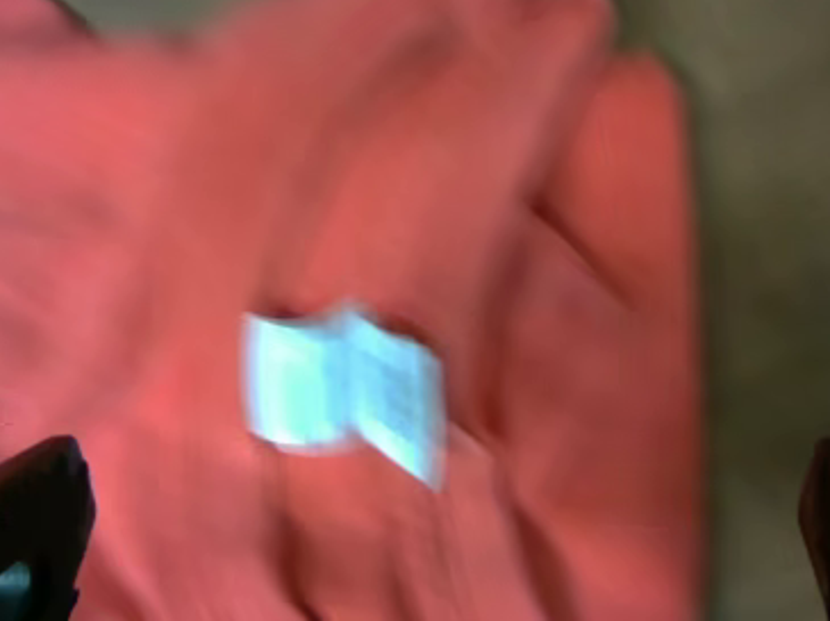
Right now, the red cloth at pixel (396, 146) is 11.4 centimeters from the gripper tips.
